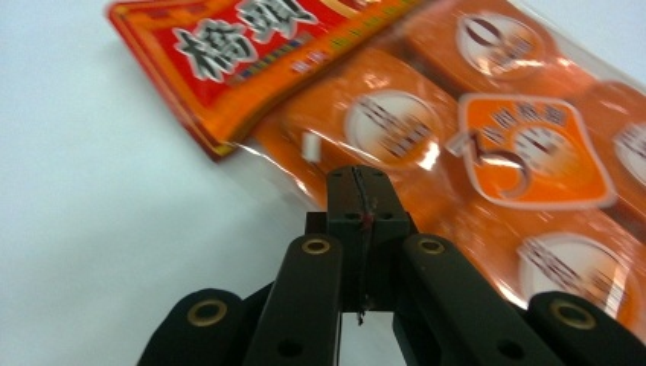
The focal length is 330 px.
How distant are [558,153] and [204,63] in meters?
0.15

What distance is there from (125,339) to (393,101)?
5.25 inches

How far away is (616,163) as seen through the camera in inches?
5.01

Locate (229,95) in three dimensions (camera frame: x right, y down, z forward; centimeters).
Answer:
(-4.1, -3.9, 14.5)

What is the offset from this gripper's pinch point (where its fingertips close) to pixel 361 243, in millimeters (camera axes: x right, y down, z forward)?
(-1, 6, -36)

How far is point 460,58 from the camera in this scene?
5.93 inches

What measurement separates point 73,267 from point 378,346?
11.8 cm

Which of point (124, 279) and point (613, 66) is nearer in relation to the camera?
point (124, 279)

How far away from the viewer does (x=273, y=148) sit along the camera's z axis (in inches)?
5.51

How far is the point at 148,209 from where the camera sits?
13.6 cm

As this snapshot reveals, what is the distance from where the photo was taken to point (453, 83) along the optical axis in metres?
0.14

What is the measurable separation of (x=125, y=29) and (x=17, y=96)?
61 millimetres

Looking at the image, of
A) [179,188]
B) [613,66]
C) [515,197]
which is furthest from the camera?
[613,66]

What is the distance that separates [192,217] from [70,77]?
10.1 centimetres

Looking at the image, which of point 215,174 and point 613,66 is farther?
point 613,66

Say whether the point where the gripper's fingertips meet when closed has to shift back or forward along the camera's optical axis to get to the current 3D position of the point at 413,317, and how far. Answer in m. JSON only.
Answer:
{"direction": "back", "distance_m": 0.045}

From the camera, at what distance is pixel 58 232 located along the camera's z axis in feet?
0.43

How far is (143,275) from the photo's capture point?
0.411ft

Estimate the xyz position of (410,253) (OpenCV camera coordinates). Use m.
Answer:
(0.018, 0.015, 0.070)

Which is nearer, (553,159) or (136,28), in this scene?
(553,159)

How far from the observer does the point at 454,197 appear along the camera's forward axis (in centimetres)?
11.2

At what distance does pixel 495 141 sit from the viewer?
124 millimetres

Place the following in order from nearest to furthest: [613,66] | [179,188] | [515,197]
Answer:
1. [515,197]
2. [179,188]
3. [613,66]

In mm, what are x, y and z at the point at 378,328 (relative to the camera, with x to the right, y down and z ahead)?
(20, 52, 119)

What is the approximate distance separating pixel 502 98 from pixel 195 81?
0.13 meters

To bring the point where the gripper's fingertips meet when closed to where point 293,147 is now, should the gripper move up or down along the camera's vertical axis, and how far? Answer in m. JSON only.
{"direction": "up", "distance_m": 0.022}

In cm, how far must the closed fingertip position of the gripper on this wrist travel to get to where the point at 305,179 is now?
2.2
